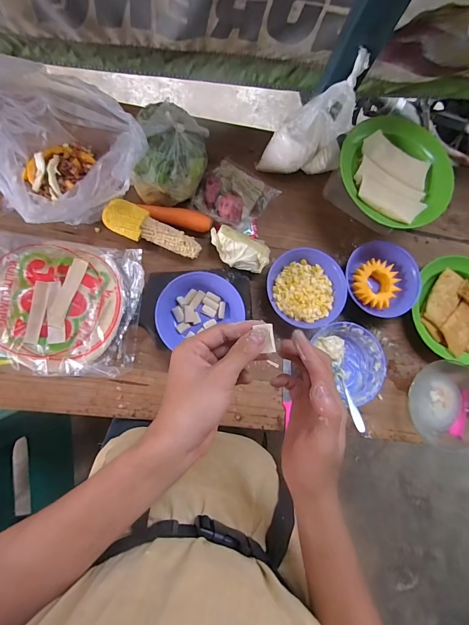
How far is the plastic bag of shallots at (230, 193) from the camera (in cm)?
64.9
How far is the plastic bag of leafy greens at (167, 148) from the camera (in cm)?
59.7
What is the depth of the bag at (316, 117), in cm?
60.8
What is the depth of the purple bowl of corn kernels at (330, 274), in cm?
63.3
